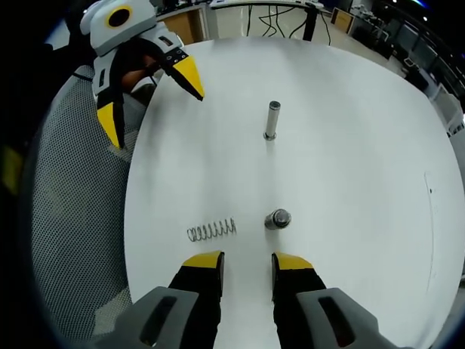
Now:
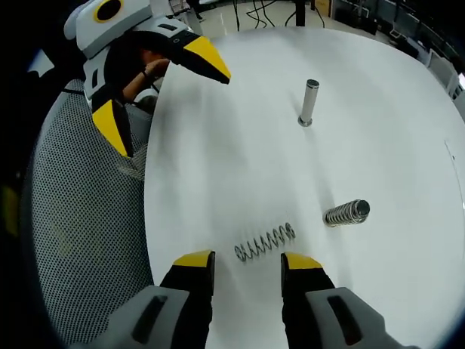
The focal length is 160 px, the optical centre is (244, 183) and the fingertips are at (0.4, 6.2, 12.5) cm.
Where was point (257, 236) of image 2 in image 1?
[206, 224]
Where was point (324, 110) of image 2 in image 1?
[292, 127]
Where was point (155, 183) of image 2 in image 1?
[140, 169]
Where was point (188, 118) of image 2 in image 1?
[175, 115]
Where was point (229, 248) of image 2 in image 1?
[185, 230]
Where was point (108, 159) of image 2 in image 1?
[103, 141]
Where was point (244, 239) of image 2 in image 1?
[197, 225]
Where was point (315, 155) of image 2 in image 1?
[270, 166]
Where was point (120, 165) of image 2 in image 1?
[113, 148]
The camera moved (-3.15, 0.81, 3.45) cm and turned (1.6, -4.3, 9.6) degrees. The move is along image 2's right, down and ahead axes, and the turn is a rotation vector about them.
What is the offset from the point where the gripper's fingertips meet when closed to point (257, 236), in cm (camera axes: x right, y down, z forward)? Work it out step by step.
In image 1: (206, 224)
Lens distortion: small
Corrected for the turn = (206, 224) rotated by (-1.6, 4.3, -9.6) degrees = (226, 233)
Disparity in x = 226 - 257 = -31 px
Pixels from centre = 226 - 244 = -18 px
Depth = (focal length * move right - pixels from centre * move ahead) / disparity = (160 * (-3.15) - (-18) * 3.45) / (-31) = (-504 - (-62.1)) / (-31) = -441.9 / (-31) = 14.3 cm
Right of the camera ~ 1.2 cm
Down from the camera ~ 4.9 cm
Offset = (right, down, depth) - fingertips = (1.2, 4.9, 14.3) - (0.4, 6.2, 12.5) = (0.8, -1.3, 1.8) cm
Between the fingers? no
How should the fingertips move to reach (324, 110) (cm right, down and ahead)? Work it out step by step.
In image 1: (292, 127)
Lens distortion: too large to triangulate
Depth by eye ~ 16.8 cm
Right of the camera ~ 10.0 cm
Down from the camera ~ -9.2 cm
Offset = (right, down, depth) - fingertips = (10.0, -9.2, 16.8) - (0.4, 6.2, 12.5) = (9.6, -15.4, 4.3) cm
Between the fingers? no
